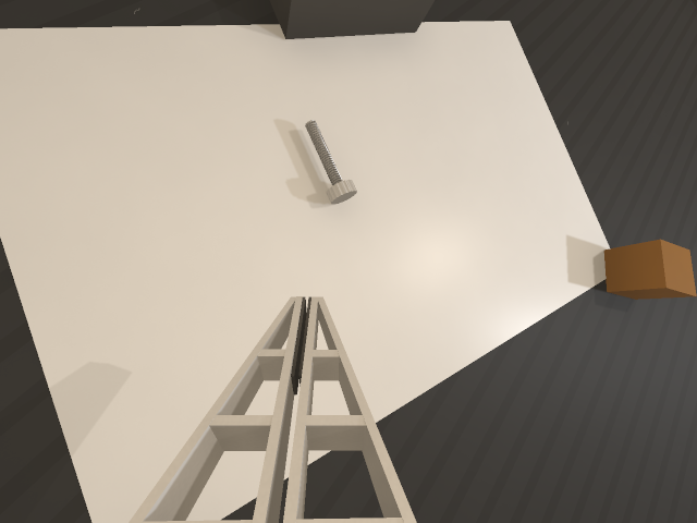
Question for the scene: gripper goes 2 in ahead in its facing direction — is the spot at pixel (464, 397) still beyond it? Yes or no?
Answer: no
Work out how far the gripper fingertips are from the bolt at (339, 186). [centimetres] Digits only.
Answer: 10.4
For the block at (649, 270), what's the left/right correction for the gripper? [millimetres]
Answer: 276 right
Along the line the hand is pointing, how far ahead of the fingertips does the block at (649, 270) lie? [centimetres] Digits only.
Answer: 11.8
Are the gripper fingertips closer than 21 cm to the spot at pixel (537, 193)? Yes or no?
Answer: no
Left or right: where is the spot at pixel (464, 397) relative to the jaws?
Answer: right
